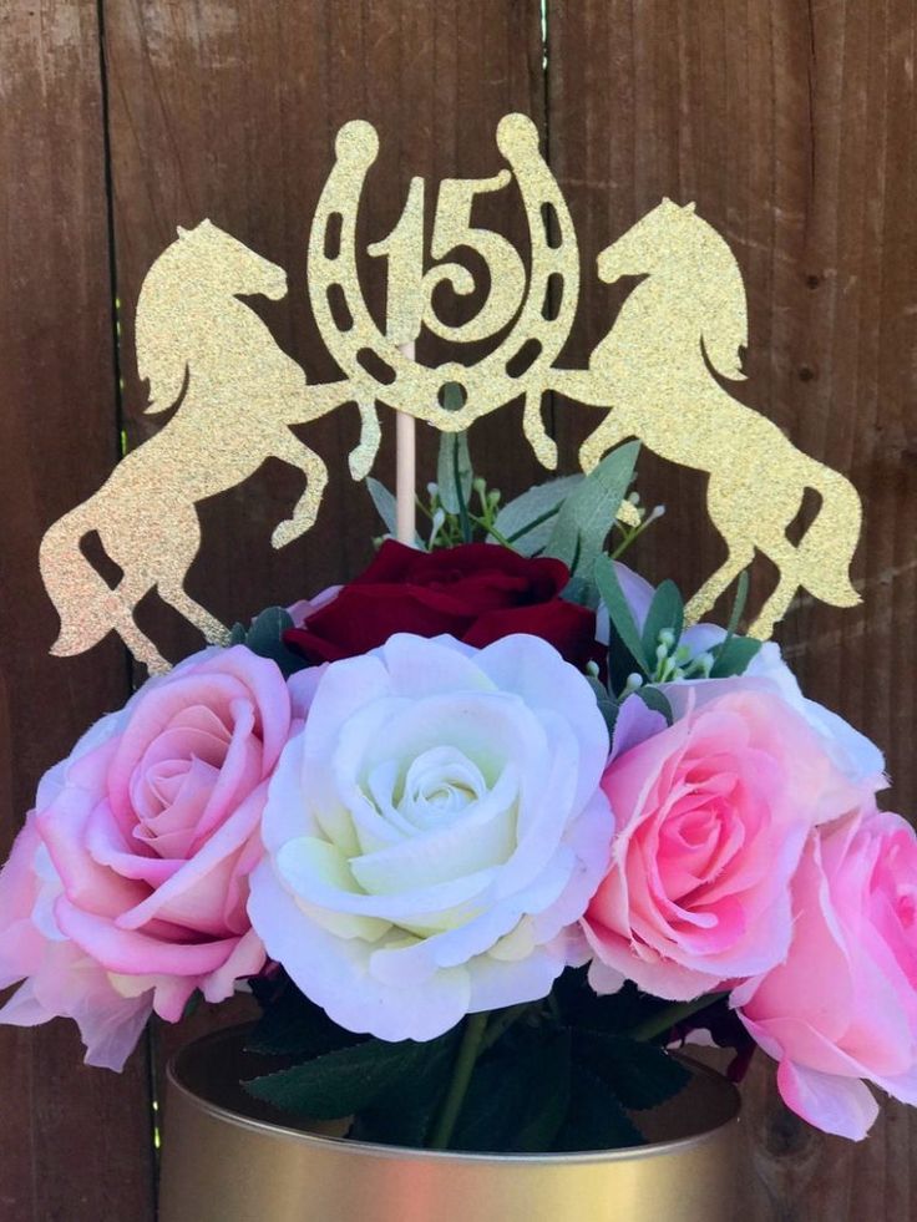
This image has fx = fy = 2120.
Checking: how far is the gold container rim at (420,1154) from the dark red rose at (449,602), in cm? 12.3
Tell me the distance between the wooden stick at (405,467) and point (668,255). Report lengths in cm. 8.6
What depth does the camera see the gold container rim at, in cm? 43.6
